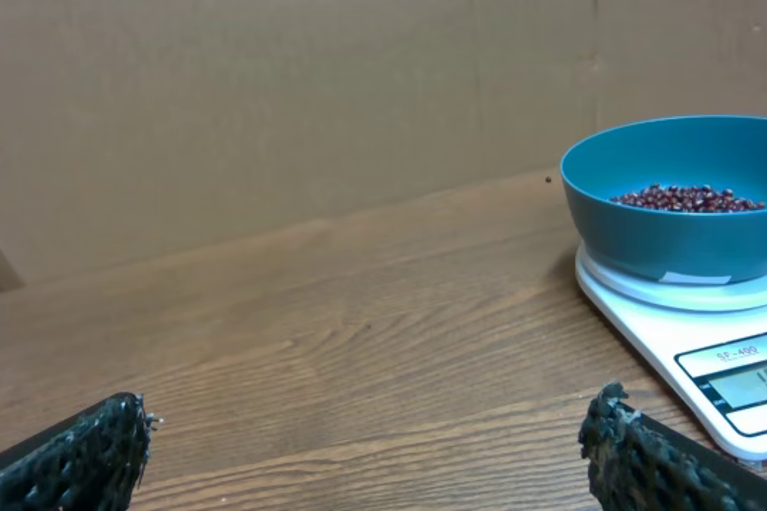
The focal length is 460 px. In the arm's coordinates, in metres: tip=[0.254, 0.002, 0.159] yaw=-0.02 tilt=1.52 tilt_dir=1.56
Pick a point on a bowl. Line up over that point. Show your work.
Bowl: at (750, 155)
Where the gripper would land: below the image
Gap right in the image ≈ 0.275 m
Gap up in the image ≈ 0.272 m
Image right, in the arm's axes = (cos(yaw), sin(yaw)) = (cos(-0.02), sin(-0.02)) = (1.000, -0.020)
Image up, in the arm's axes = (-sin(yaw), cos(yaw)) = (0.020, 1.000)
Move = gap right * image right + gap up * image up = 0.275 * (1.000, -0.020) + 0.272 * (0.020, 1.000) = (0.280, 0.267) m
New position = tip + move = (0.254, 0.002) + (0.280, 0.267) = (0.534, 0.269) m
Distance to move = sqrt(0.280^2 + 0.267^2) = 0.387 m
Lined up to begin with (within 0.02 m)? 0.387 >= 0.02, so no
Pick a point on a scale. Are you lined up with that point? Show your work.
Scale: at (729, 338)
Where the gripper would land: below the image
Gap right in the image ≈ 0.190 m
Gap up in the image ≈ 0.149 m
Image right, in the arm's axes = (cos(yaw), sin(yaw)) = (cos(-0.02), sin(-0.02)) = (1.000, -0.020)
Image up, in the arm's axes = (-sin(yaw), cos(yaw)) = (0.020, 1.000)
Move = gap right * image right + gap up * image up = 0.190 * (1.000, -0.020) + 0.149 * (0.020, 1.000) = (0.193, 0.145) m
New position = tip + move = (0.254, 0.002) + (0.193, 0.145) = (0.447, 0.147) m
Distance to move = sqrt(0.193^2 + 0.145^2) = 0.241 m
Lined up (within 0.02 m)? 0.241 >= 0.02, so no
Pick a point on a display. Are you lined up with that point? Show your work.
Display: at (766, 382)
Where the gripper would land: below the image
Gap right in the image ≈ 0.191 m
Gap up in the image ≈ 0.118 m
Image right, in the arm's axes = (cos(yaw), sin(yaw)) = (cos(-0.02), sin(-0.02)) = (1.000, -0.020)
Image up, in the arm's axes = (-sin(yaw), cos(yaw)) = (0.020, 1.000)
Move = gap right * image right + gap up * image up = 0.191 * (1.000, -0.020) + 0.118 * (0.020, 1.000) = (0.193, 0.114) m
New position = tip + move = (0.254, 0.002) + (0.193, 0.114) = (0.447, 0.116) m
Distance to move = sqrt(0.193^2 + 0.114^2) = 0.224 m
Lined up (within 0.02 m)? 0.224 >= 0.02, so no
